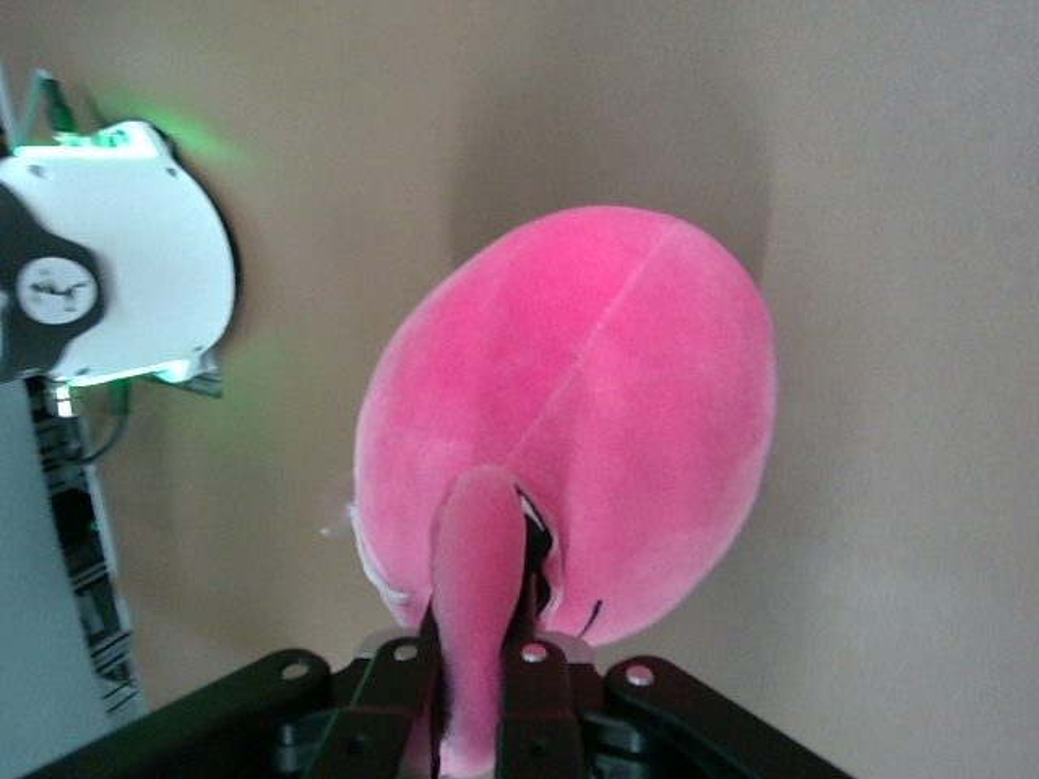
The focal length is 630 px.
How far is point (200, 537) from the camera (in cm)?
55.5
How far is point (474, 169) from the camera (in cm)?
32.6
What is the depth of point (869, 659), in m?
0.314
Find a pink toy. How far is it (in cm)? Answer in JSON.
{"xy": [582, 377], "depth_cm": 16.8}
